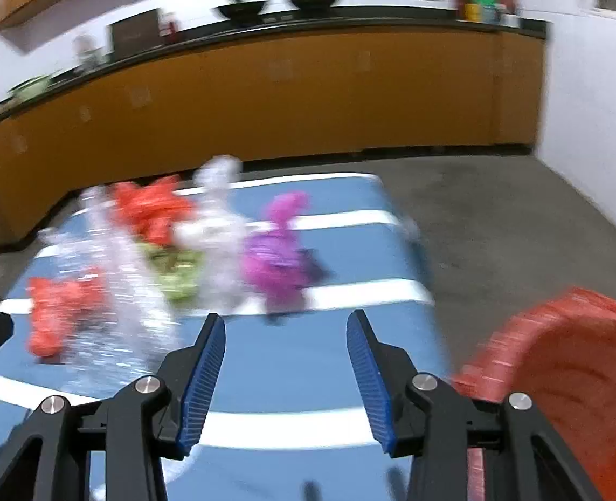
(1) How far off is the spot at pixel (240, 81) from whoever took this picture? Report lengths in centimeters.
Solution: 143.5 centimeters
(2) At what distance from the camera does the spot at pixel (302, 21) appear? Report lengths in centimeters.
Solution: 129.2 centimeters
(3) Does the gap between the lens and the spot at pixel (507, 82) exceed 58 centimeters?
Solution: yes
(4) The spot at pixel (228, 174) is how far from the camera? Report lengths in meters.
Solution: 0.358 meters
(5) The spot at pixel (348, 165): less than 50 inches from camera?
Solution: no
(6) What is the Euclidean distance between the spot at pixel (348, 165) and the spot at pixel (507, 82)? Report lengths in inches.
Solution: 40.9 inches
